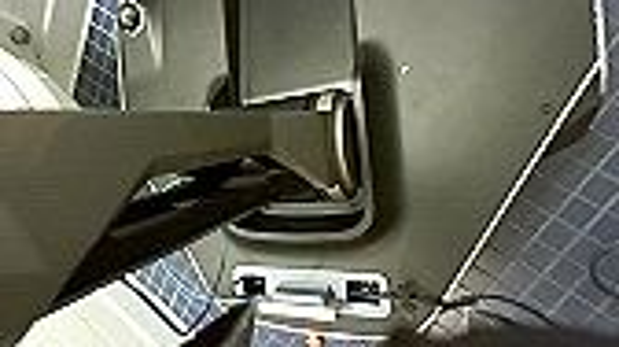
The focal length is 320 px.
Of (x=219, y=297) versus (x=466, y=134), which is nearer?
(x=466, y=134)

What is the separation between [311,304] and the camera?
404 millimetres

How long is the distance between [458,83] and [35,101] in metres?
0.59

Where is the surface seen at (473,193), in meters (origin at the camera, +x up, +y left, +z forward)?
(-0.019, -0.187, 0.348)

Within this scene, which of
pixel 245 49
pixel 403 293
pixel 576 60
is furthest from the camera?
pixel 245 49

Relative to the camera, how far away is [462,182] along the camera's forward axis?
352 millimetres

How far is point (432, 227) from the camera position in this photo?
369mm

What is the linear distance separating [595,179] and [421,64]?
0.43m

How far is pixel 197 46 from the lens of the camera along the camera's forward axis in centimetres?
49.0

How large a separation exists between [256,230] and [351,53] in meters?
0.27

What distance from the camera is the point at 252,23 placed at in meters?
0.49

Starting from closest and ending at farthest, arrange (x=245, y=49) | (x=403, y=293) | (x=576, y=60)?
(x=576, y=60), (x=403, y=293), (x=245, y=49)

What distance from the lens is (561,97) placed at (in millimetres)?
312

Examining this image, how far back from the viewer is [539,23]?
0.32 meters

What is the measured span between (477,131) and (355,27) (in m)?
0.19

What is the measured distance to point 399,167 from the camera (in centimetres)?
37.6

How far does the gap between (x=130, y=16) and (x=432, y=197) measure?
531 mm

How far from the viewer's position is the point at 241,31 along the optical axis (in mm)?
490

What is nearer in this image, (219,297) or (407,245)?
(407,245)

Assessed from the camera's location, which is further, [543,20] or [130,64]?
[130,64]

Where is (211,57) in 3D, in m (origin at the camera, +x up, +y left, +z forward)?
(0.177, 0.132, 0.478)

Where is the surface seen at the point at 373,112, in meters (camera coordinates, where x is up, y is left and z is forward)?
(0.075, -0.087, 0.381)

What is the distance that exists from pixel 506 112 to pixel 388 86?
124 millimetres
